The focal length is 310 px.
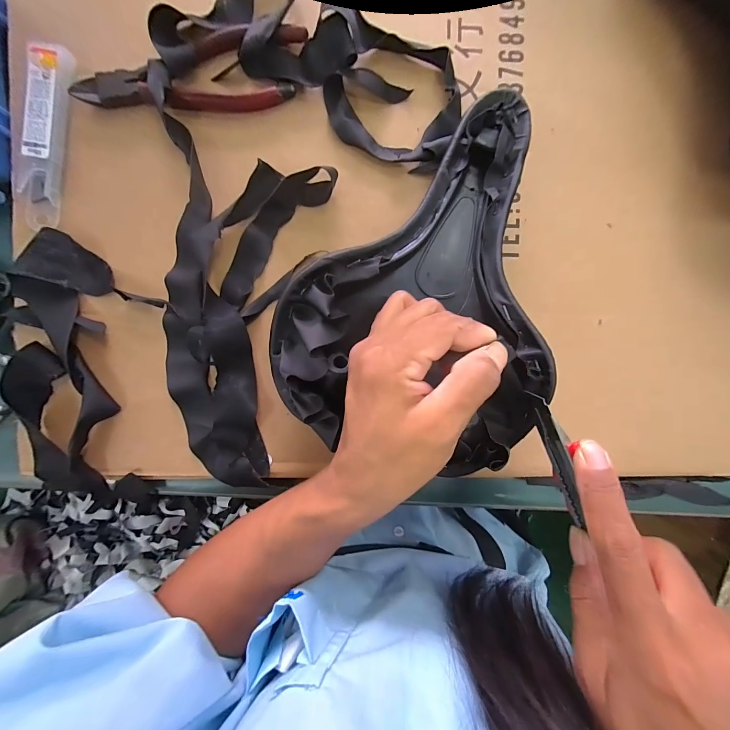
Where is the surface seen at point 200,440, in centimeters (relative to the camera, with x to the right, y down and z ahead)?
(-12.2, 5.6, 23.1)

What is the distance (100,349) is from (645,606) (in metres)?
0.344

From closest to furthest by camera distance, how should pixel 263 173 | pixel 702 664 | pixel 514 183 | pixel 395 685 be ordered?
1. pixel 702 664
2. pixel 395 685
3. pixel 514 183
4. pixel 263 173

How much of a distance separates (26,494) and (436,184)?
1.504m

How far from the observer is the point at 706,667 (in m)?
0.111

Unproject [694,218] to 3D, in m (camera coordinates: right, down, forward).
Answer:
(0.260, -0.116, 0.245)

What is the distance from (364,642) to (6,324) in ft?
1.097

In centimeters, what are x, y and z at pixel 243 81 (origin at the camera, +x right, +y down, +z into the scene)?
(-9.1, -21.2, 23.2)

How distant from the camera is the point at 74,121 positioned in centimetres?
22.5

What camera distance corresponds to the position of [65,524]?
3.101 feet

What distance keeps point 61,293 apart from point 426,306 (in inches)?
10.43

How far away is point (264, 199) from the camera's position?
9.04 inches

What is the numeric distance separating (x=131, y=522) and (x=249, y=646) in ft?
3.128

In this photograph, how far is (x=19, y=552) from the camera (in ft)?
2.696

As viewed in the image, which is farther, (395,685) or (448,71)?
(448,71)

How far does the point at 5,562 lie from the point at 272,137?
4.052 feet

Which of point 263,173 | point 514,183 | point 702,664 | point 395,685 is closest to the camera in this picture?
point 702,664

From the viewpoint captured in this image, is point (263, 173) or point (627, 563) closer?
point (627, 563)

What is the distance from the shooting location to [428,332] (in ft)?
0.473

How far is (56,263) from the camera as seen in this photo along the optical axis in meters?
0.225

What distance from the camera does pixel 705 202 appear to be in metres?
0.241

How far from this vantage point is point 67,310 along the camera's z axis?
0.227 meters

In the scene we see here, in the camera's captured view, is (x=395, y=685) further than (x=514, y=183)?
No
